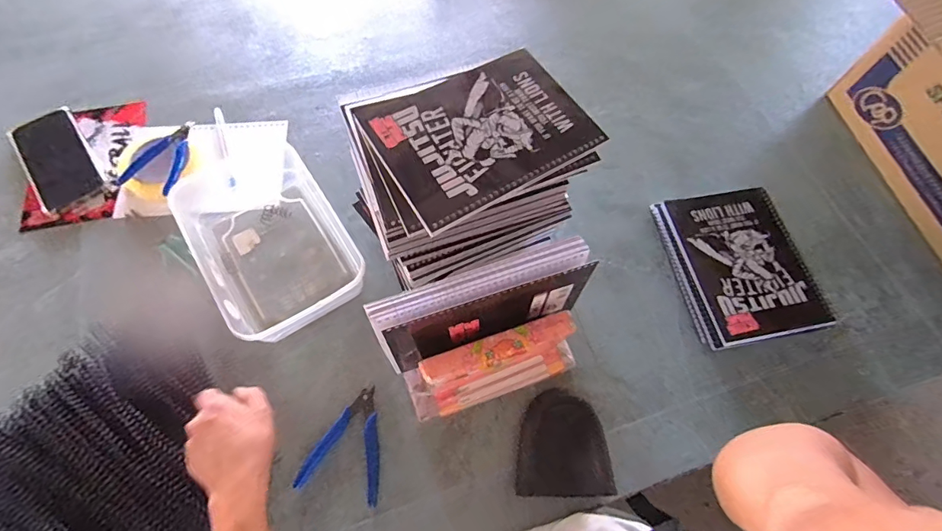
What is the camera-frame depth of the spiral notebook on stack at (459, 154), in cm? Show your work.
Edge pixels: (388, 174), (560, 85)
Physical size across the line of sight ≈ 18.4 cm
Size in pixels = sqrt((560 - 388)^2 + (174 - 85)^2) = 194 px
Focal length ≈ 460 px
Depth = focal length * physical size / size in pixels = 460 * 18.4 / 194 = 43.6 cm
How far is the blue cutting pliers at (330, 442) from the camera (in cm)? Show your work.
Edge pixels: (370, 386), (370, 507)
Physical size across the line of sight ≈ 12.9 cm
Size in pixels = 507 - 386 = 121 px
Depth = focal length * physical size / size in pixels = 460 * 12.9 / 121 = 49.0 cm
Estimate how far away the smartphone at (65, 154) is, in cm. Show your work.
Edge pixels: (43, 114), (90, 208)
Physical size across the line of sight ≈ 14.1 cm
Size in pixels = sqrt((90 - 43)^2 + (208 - 114)^2) = 105 px
Depth = focal length * physical size / size in pixels = 460 * 14.1 / 105 = 61.8 cm
